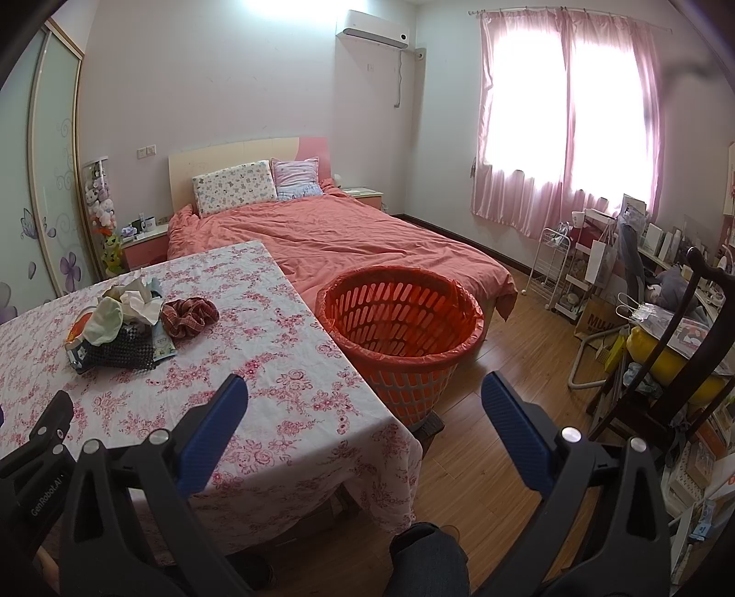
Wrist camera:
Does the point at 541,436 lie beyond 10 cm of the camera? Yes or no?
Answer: no
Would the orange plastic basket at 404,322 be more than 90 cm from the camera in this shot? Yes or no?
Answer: no
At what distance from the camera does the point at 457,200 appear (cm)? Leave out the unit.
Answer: 282
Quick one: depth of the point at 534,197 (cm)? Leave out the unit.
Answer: 199
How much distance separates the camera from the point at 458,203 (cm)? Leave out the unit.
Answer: 282
